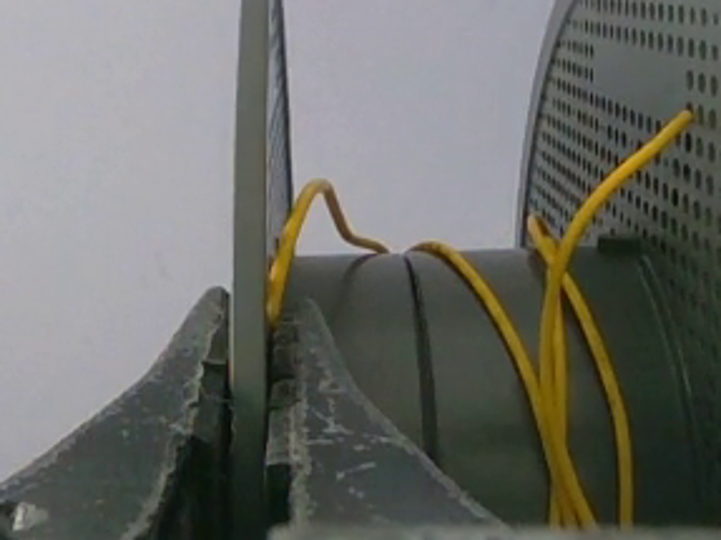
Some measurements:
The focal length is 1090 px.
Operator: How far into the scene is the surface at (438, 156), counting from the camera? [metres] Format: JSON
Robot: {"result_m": 0.685}
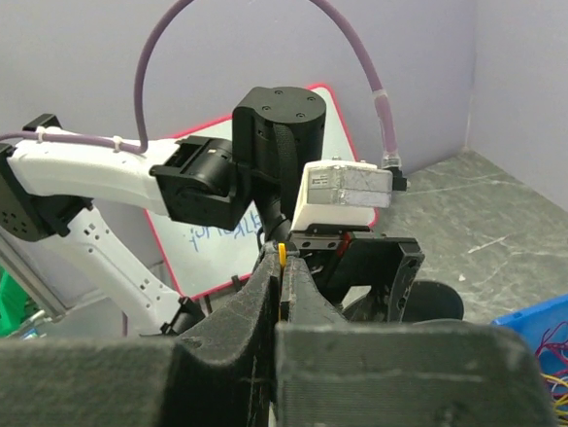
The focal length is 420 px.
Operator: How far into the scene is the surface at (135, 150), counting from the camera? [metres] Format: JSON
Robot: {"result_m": 0.405}
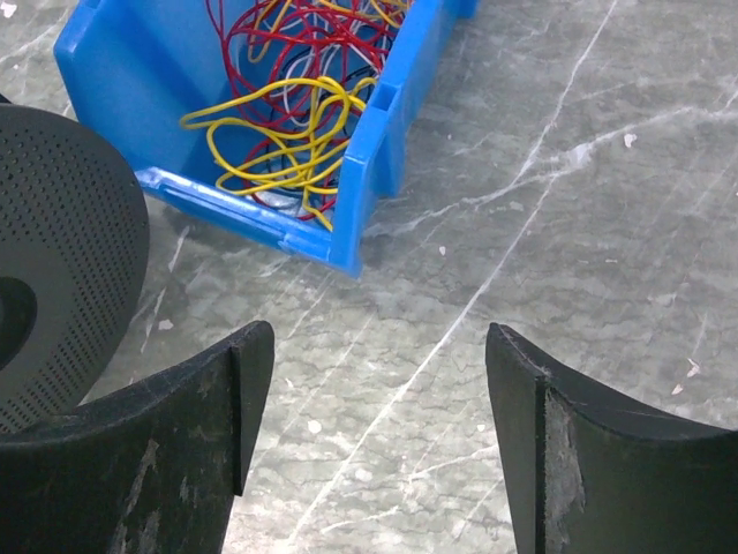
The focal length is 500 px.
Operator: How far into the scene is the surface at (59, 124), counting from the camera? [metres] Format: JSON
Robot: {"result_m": 0.206}
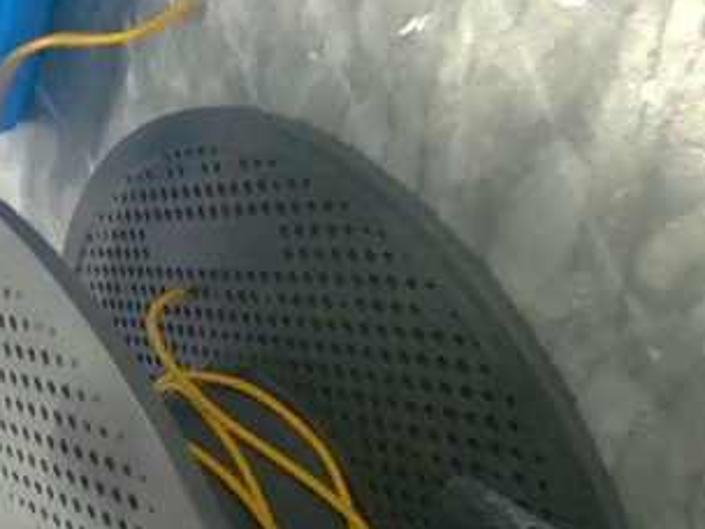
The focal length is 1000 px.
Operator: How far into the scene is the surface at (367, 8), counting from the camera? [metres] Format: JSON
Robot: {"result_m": 0.171}
